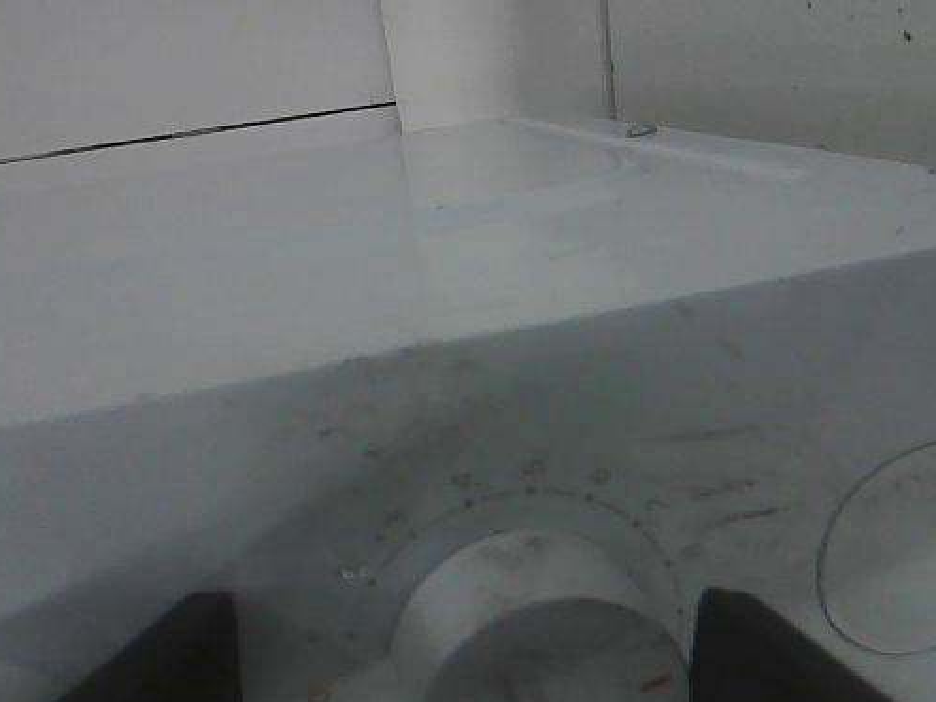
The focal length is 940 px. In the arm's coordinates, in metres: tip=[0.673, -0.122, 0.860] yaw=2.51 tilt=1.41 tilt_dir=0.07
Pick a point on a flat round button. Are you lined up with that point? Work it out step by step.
Flat round button: pixel (921, 550)
Going straight down, the gripper lands at: (459, 661)
Offset right in the picture ~ -0.005 m (as if seen from straight overhead; perspective puts the point's pixel right of the landing spot)
Offset up in the picture ~ -0.010 m (as if seen from straight overhead; perspective puts the point's pixel above the landing spot)
Picture right, in the arm's axes = (cos(yaw), sin(yaw)) = (cos(2.51), sin(2.51)) = (-0.807, 0.590)
Picture up, in the arm's axes = (-sin(yaw), cos(yaw)) = (-0.590, -0.807)
Move = offset right * picture right + offset up * picture up = -0.005 * (-0.807, 0.590) + (-0.010) * (-0.590, -0.807) = (0.010, 0.005) m
New position = tip + move = (0.673, -0.122) + (0.010, 0.005) = (0.683, -0.117) m
Length of the move = sqrt(0.010**2 + 0.005**2) = 0.011 m
Lined up (within 0.02 m)? 0.011 < 0.02, so yes
